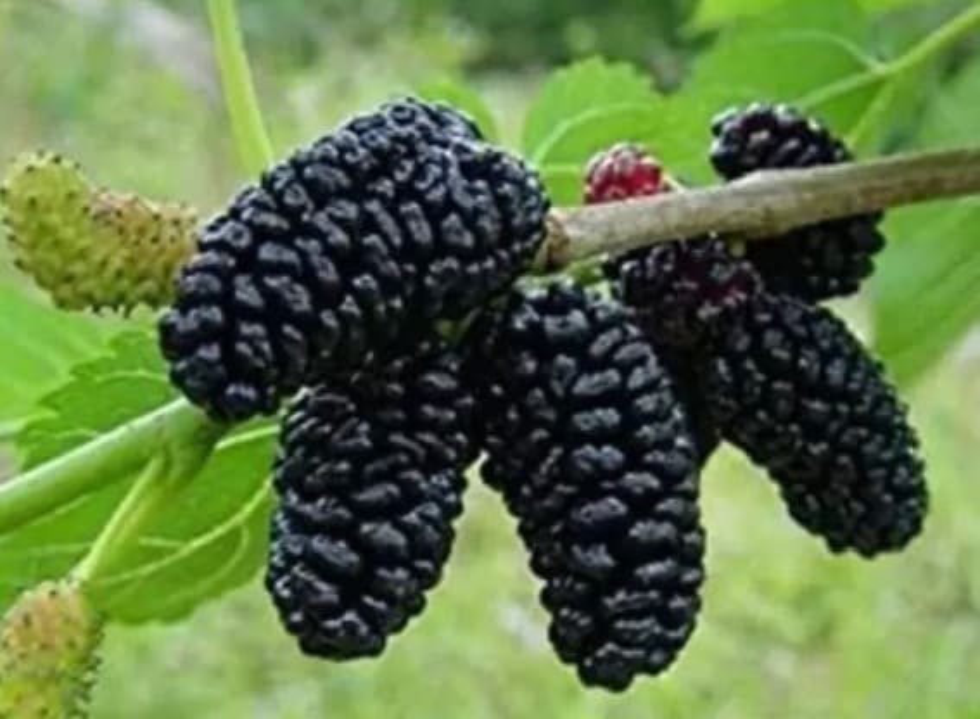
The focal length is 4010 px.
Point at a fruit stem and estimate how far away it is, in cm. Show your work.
Pixel: (147, 500)
Opposite edges: (78, 579), (211, 426)
Size in pixels = √((211 − 78)² + (579 − 426)²) = 203 px
Physical size ≈ 1.4 cm
Depth = focal length × physical size / size in pixels = 4010 × 1.4 / 203 = 27.7 cm
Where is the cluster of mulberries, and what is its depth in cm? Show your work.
Pixel: (522, 386)
Opposite edges: (165, 318), (922, 469)
Size in pixels = √((922 − 165)² + (469 − 318)²) = 772 px
Physical size ≈ 5.5 cm
Depth = focal length × physical size / size in pixels = 4010 × 5.5 / 772 = 28.6 cm
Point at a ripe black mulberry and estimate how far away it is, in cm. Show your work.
Pixel: (595, 477)
Opposite edges: (543, 291), (647, 671)
Size in pixels = √((647 − 543)² + (671 − 291)²) = 394 px
Physical size ≈ 2.8 cm
Depth = focal length × physical size / size in pixels = 4010 × 2.8 / 394 = 28.5 cm
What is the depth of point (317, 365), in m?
0.275
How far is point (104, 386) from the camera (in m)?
0.307
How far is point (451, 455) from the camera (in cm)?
28.5
